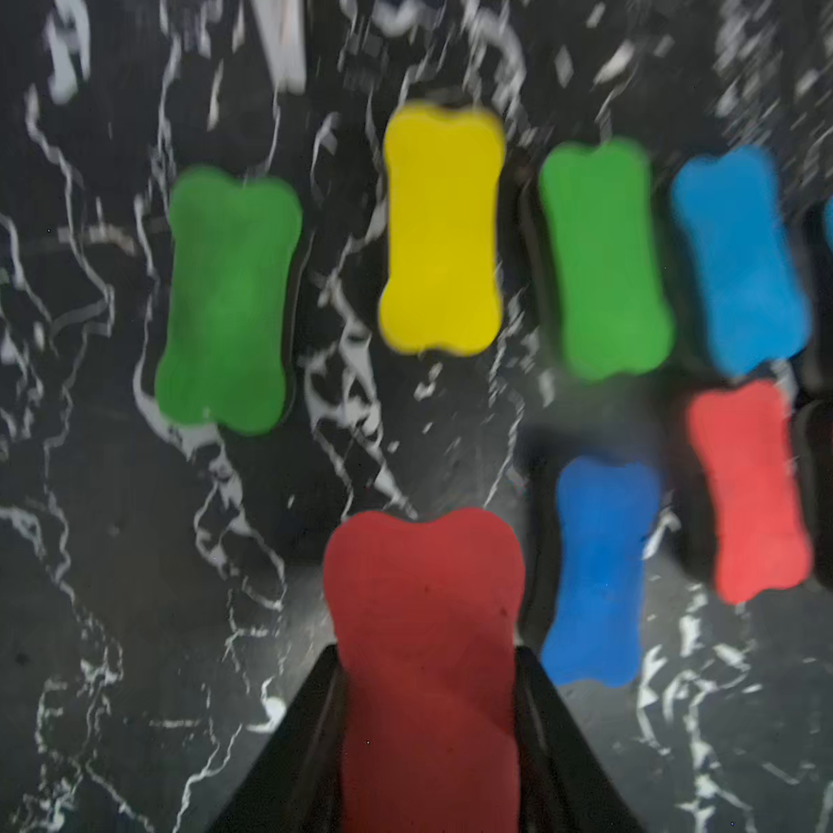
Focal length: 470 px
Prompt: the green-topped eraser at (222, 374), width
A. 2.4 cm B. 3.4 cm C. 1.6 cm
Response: B

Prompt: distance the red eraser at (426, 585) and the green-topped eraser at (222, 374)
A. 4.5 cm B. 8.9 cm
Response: B

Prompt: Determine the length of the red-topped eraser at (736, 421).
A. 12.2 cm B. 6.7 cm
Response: B

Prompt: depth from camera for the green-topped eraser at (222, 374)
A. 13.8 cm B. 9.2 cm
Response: A

